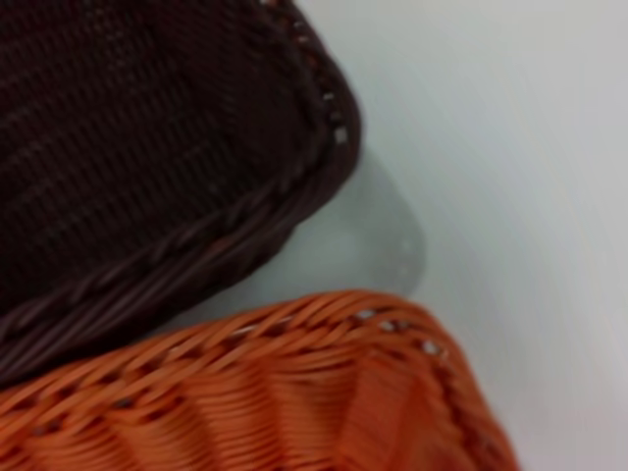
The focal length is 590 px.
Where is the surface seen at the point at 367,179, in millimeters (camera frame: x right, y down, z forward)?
(23, -29, 293)

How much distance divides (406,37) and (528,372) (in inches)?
7.42

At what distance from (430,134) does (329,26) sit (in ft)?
0.284

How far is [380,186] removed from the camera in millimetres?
291

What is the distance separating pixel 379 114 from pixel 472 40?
0.073m

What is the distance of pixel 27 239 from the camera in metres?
0.269

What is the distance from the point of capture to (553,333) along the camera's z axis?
0.264 meters

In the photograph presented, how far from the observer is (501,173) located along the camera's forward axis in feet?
0.972

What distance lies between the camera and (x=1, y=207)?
27.4 cm

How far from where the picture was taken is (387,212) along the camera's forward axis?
0.286 m

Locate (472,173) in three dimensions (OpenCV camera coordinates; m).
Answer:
(0.075, -0.032, 0.296)

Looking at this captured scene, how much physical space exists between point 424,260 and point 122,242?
0.453 ft

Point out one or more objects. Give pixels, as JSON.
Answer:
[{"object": "orange basket", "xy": [254, 392]}, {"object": "brown basket", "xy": [148, 147]}]

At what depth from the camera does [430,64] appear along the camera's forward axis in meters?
0.323

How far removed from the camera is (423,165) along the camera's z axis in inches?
11.70
